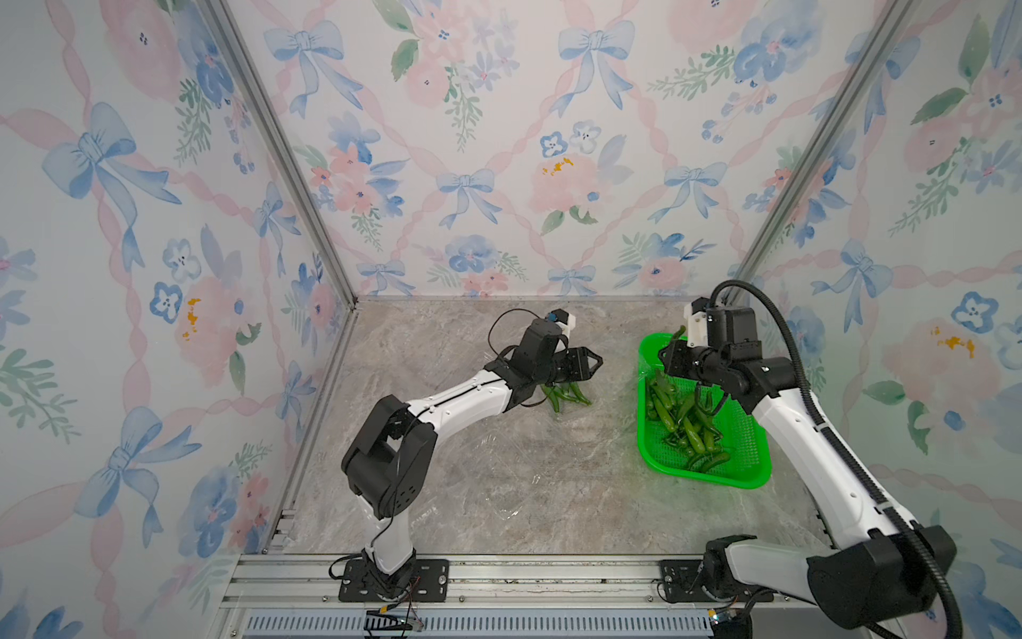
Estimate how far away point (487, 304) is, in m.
1.222
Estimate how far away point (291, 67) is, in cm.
78.5
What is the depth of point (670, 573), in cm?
76.3
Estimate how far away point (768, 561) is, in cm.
56.6
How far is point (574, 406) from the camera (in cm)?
99.8
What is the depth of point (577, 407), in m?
0.997
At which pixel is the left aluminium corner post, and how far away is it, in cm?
(241, 43), 74.0 cm
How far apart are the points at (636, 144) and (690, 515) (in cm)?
82.6
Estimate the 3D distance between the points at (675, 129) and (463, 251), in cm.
60.5
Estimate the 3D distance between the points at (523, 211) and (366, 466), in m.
0.764
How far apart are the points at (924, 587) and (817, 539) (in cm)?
48.3
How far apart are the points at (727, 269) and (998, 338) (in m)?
0.662
